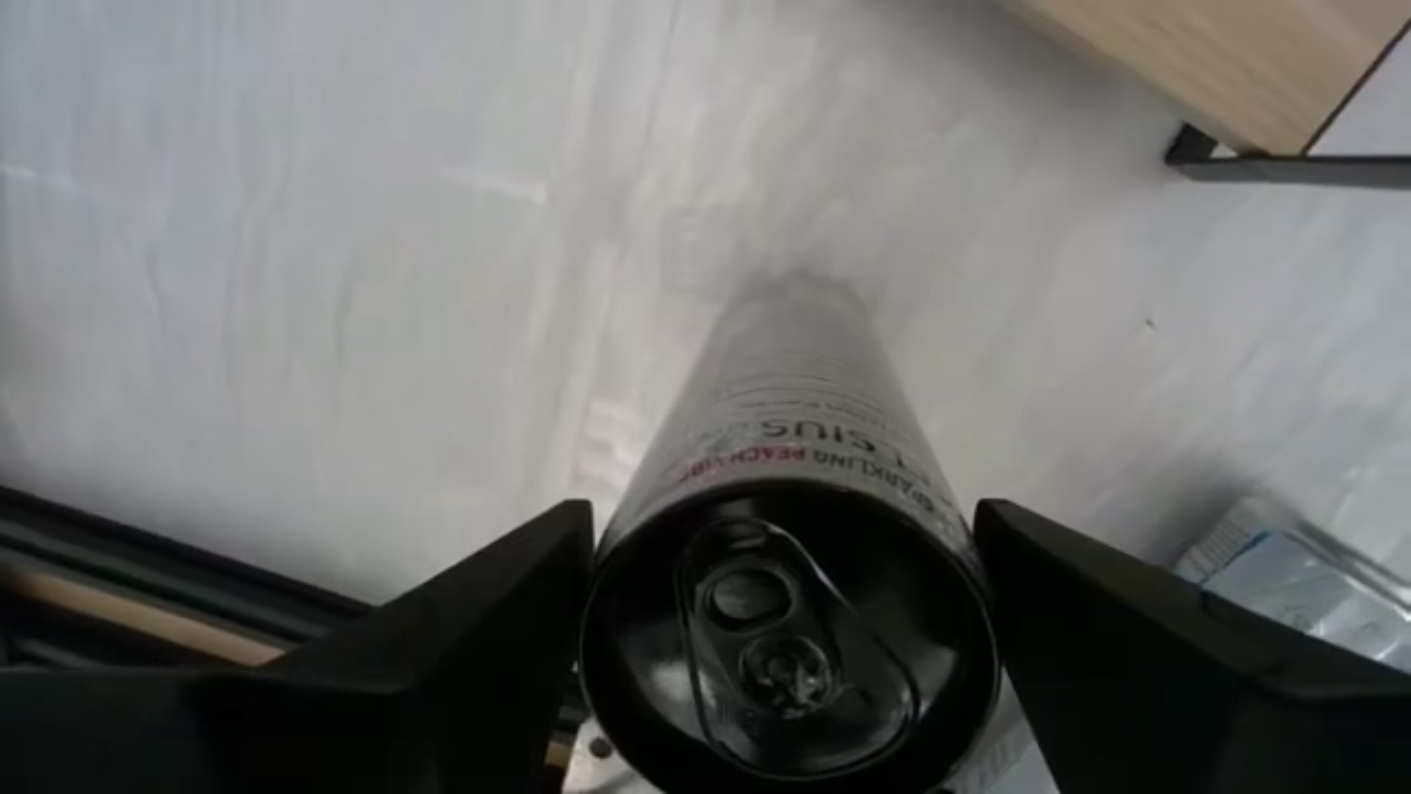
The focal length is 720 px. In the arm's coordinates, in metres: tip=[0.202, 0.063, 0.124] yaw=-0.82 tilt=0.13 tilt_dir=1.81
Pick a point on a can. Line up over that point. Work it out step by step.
Can: pixel (788, 576)
Where the gripper would land: (777, 528)
Gap right in the image ≈ 0.002 m
Gap up in the image ≈ 0.004 m
Image right, in the arm's axes = (cos(yaw), sin(yaw)) = (cos(-0.82), sin(-0.82)) = (0.682, -0.731)
Image up, in the arm's axes = (-sin(yaw), cos(yaw)) = (0.731, 0.682)
Move = gap right × image right + gap up × image up = 0.002 × (0.682, -0.731) + 0.004 × (0.731, 0.682) = (0.004, 0.001) m
Goal = tip + move = (0.202, 0.063) + (0.004, 0.001) = (0.206, 0.064) m
Length of the move = √(0.004² + 0.001²) = 0.004 m
Lined up already (within 0.02 m)? 0.004 < 0.02, so yes
